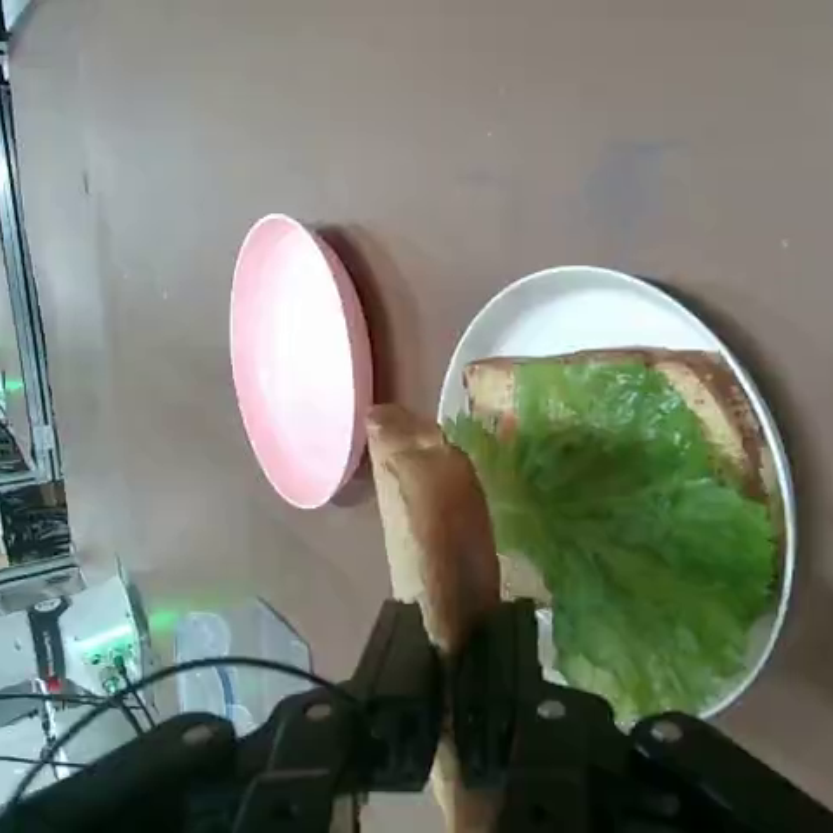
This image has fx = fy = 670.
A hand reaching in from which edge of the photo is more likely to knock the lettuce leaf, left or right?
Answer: right
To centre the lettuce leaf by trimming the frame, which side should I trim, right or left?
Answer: left
